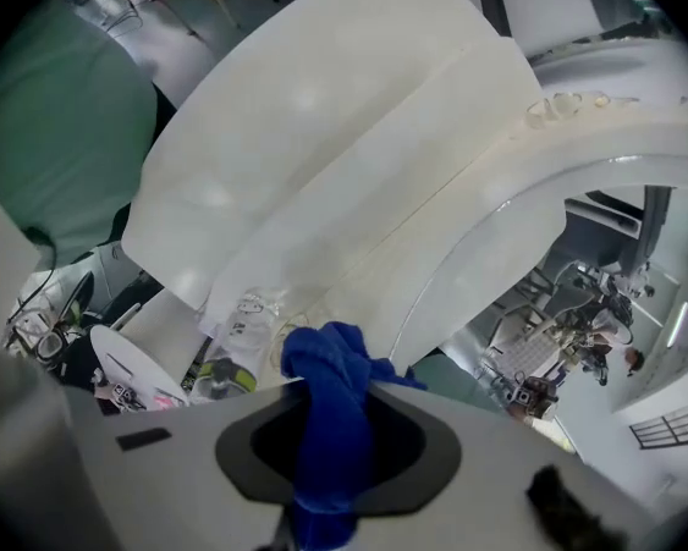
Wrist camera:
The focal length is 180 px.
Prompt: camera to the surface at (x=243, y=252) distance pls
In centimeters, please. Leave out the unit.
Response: 25.4

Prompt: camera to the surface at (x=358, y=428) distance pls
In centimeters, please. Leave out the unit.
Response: 7.3

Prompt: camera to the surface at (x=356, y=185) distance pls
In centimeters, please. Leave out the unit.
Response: 23.1

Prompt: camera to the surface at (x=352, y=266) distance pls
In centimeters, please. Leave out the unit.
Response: 27.2

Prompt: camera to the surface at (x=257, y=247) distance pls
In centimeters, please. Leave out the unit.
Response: 25.2

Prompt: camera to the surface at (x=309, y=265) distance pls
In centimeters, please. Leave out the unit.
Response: 26.8

